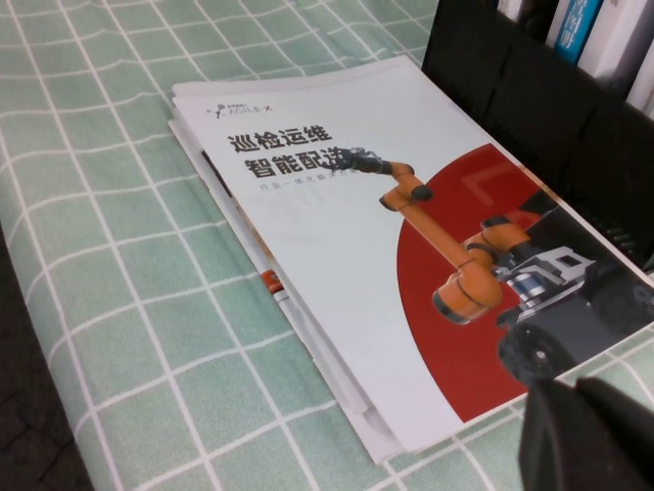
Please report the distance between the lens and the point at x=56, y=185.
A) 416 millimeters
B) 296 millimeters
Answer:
A) 416 millimeters
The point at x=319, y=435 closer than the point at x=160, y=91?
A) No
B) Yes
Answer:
B) Yes
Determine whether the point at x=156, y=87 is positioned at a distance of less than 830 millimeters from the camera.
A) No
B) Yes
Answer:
B) Yes
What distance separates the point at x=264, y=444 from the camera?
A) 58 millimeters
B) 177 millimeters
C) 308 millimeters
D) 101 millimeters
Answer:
C) 308 millimeters
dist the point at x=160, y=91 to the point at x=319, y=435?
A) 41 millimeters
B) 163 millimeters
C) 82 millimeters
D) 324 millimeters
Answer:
D) 324 millimeters
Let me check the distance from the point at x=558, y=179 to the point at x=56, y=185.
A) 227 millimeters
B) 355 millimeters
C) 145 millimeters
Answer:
B) 355 millimeters
